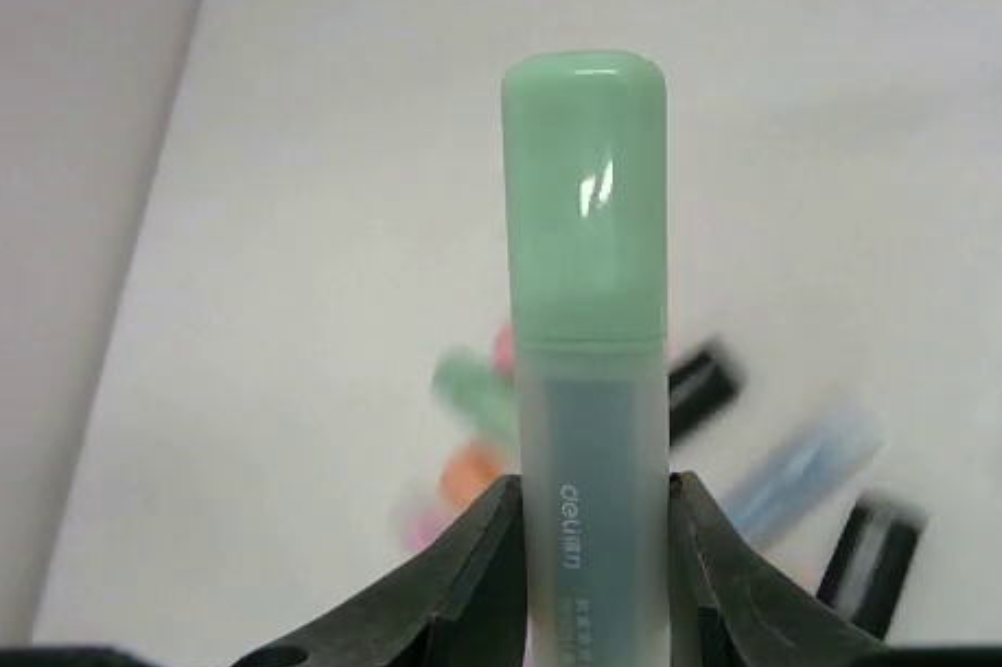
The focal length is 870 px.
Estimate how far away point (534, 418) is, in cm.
12.9
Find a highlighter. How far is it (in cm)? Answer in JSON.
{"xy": [580, 112], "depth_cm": 11.5}
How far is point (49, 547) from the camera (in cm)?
57.7
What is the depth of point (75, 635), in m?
0.527
